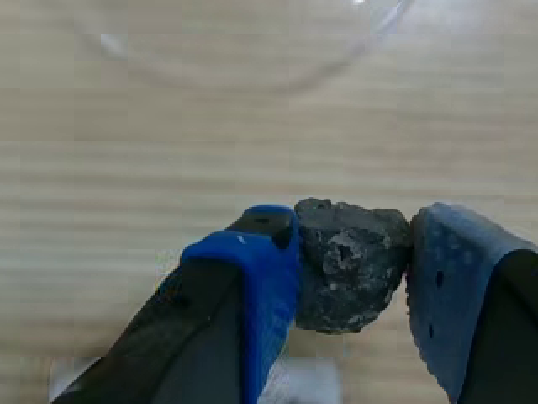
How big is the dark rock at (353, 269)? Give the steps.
Actual size: about 2.8 cm
Edge pixels: (353, 206), (353, 330)
Size in the image = 330 - 206 = 124 px
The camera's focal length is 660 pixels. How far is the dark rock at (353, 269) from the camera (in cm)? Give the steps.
Distance from the camera = focal length * actual size / size in the image = 660 * 2.8 / 124 = 14.9 cm
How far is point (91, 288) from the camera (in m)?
0.151
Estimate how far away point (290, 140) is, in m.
0.153
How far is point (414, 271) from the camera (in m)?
0.149
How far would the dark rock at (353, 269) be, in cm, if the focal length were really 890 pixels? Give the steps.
Distance from the camera = focal length * actual size / size in the image = 890 * 2.8 / 124 = 20.1 cm
